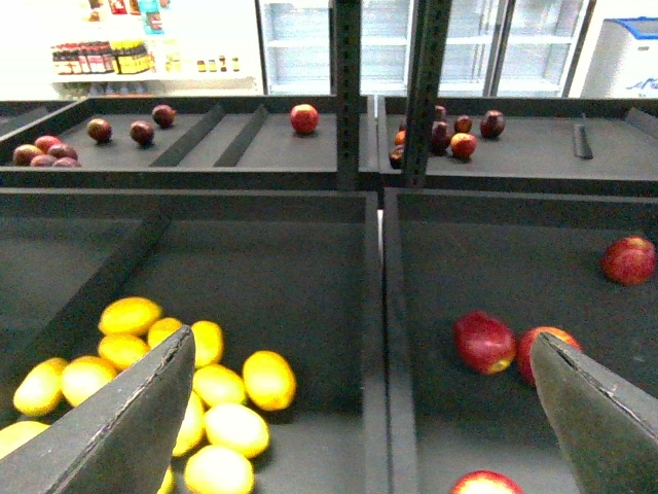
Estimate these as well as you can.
In this photo, of the surface at (627, 276) and the raised divider seen at (375, 341), the more distant one is the surface at (627, 276).
The surface at (161, 452) lies at a distance from the raised divider seen at (375, 341) of about 47.2 centimeters.
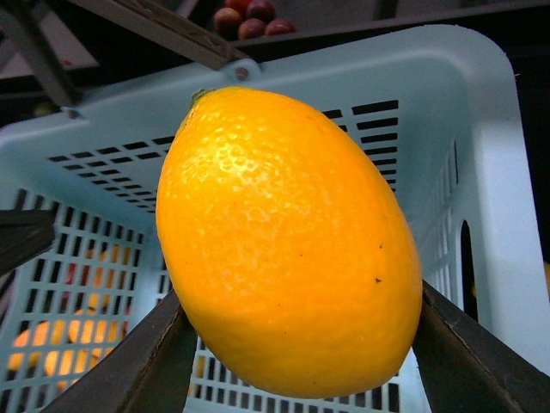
In this photo, of the lemon seen at (288, 250) and the open basket seen at (506, 173), the more distant one is the open basket.
The lemon seen at (288, 250) lies at a distance from the open basket seen at (506, 173) of about 10.9 centimeters.
